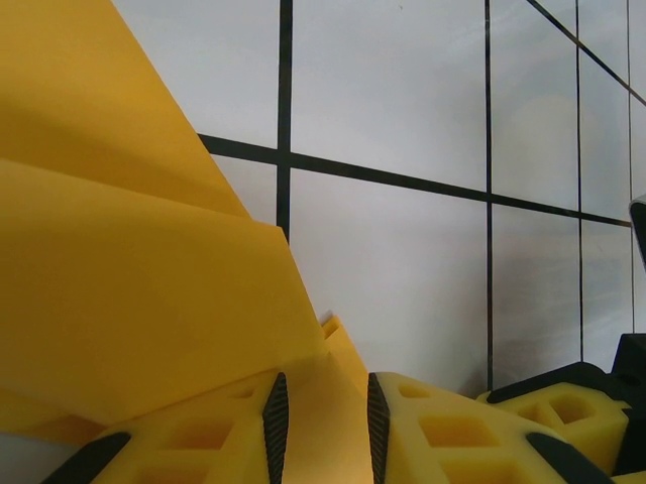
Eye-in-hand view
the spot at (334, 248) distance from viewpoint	111 millimeters
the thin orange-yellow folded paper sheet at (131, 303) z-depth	66 millimeters
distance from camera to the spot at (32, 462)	67 millimeters
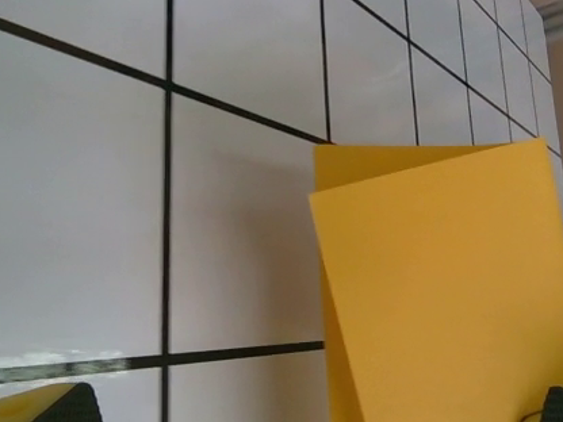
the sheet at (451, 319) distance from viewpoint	163 millimeters
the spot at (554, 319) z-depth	168 millimeters
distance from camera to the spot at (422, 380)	161 millimeters
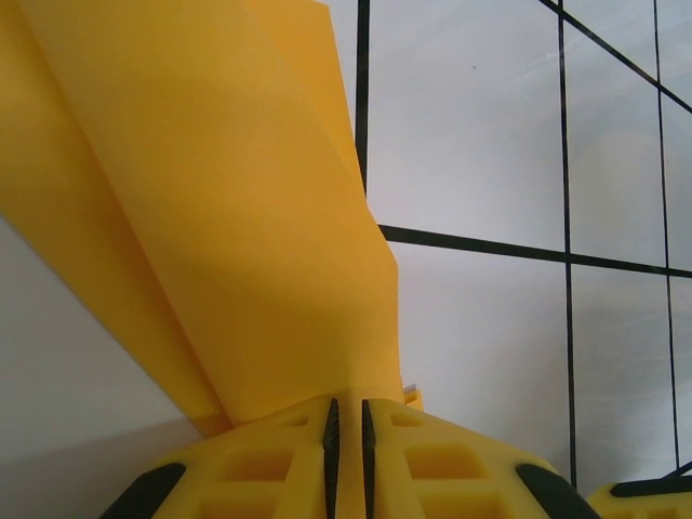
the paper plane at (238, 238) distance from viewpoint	83 millimeters
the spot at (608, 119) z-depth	190 millimeters
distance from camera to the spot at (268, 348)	86 millimeters
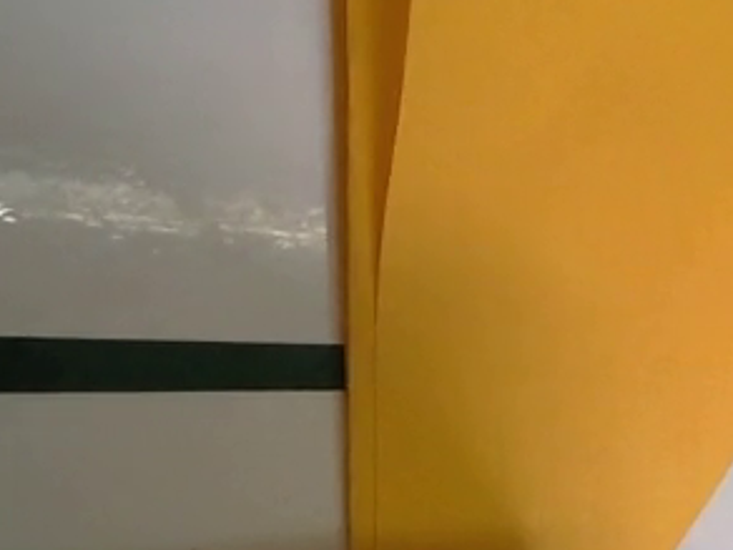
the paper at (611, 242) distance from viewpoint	98 millimeters
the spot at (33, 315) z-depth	74 millimeters
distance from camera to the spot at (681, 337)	104 millimeters
